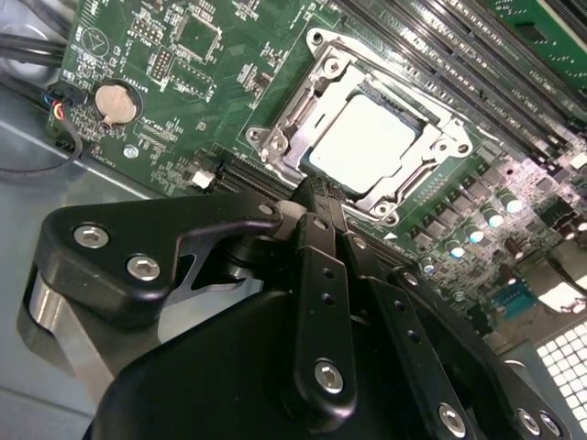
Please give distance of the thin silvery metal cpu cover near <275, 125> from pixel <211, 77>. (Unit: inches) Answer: 1.5 in
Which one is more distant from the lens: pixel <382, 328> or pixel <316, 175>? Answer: Pixel <316, 175>
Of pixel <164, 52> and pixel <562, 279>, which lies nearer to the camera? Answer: Pixel <164, 52>
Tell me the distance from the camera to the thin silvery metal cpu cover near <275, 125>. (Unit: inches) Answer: 7.2 in
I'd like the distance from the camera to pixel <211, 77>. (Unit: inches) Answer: 6.9 in
